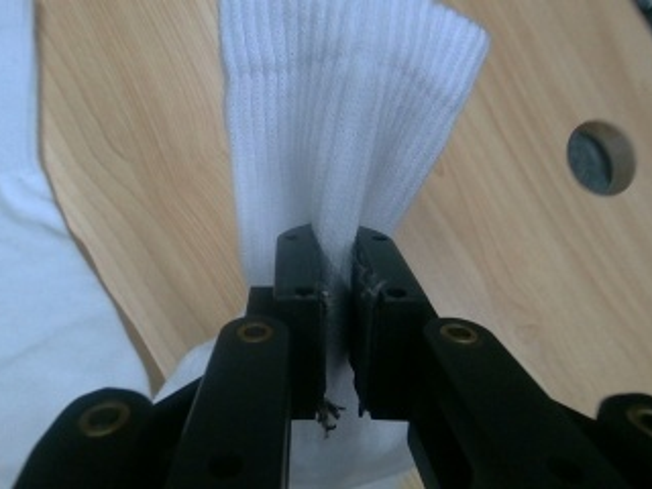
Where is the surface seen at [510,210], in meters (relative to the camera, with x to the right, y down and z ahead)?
(0.110, -0.020, 0.276)

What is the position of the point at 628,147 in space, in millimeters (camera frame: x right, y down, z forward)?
(195, -63, 304)

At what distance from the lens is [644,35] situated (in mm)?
317

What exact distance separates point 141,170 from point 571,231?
25.6 cm

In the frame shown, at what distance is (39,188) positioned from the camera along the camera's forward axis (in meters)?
0.211

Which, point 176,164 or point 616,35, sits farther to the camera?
point 616,35

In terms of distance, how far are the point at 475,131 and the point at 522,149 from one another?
1.28 inches

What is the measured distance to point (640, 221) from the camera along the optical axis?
0.298m

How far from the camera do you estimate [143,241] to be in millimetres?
223

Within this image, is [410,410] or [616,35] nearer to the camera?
[410,410]

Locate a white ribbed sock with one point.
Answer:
(343, 113)

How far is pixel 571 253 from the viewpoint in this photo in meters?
0.283

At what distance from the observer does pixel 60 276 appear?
0.209 metres

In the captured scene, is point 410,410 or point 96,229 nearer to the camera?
point 410,410

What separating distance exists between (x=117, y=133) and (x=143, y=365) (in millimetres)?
123

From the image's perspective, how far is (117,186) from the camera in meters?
0.223

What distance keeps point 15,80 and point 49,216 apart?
0.075 meters

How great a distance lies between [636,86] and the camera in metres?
0.311
